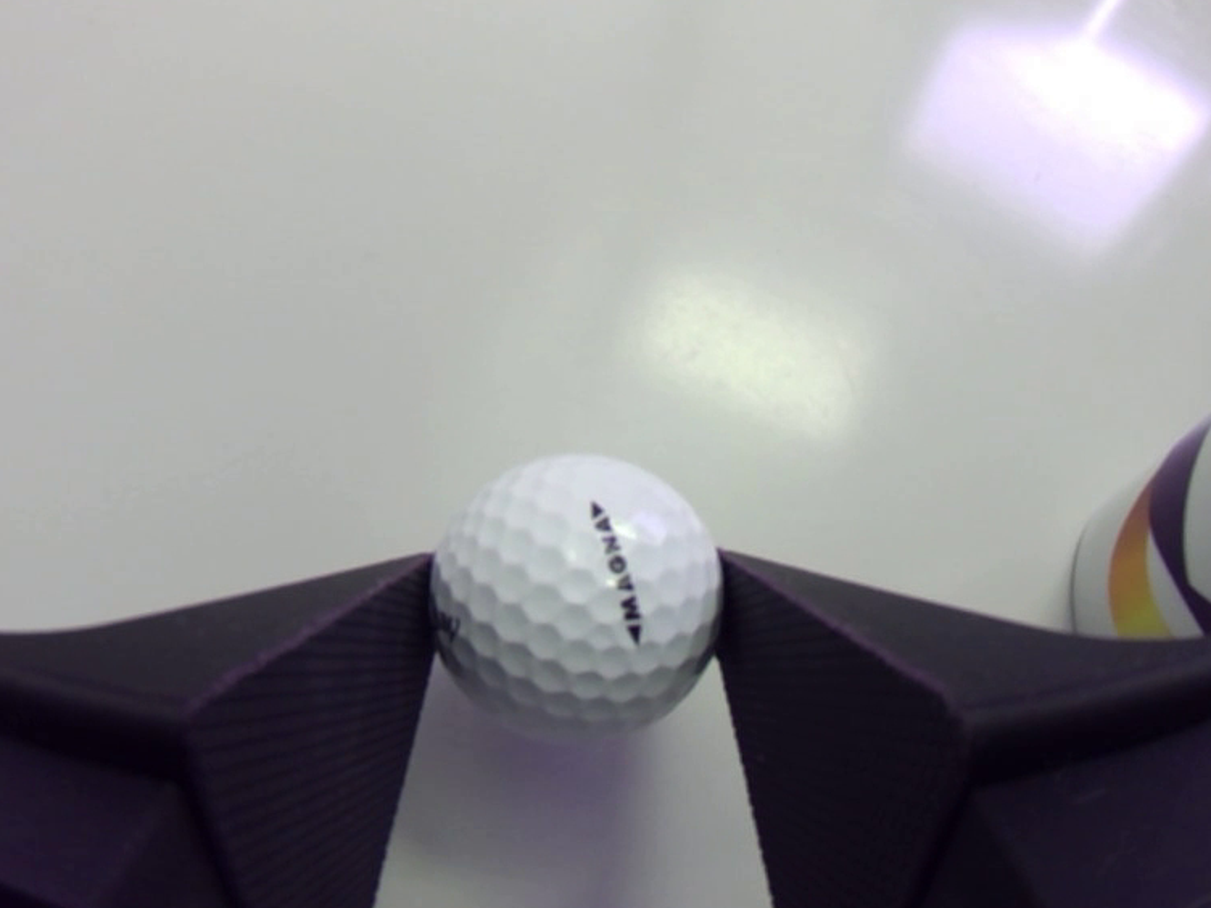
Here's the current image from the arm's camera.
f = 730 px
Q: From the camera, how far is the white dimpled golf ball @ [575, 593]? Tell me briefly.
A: The distance from the camera to the white dimpled golf ball @ [575, 593] is 10.8 cm.
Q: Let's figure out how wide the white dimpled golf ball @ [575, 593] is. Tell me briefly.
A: The width of the white dimpled golf ball @ [575, 593] is 4.9 cm.
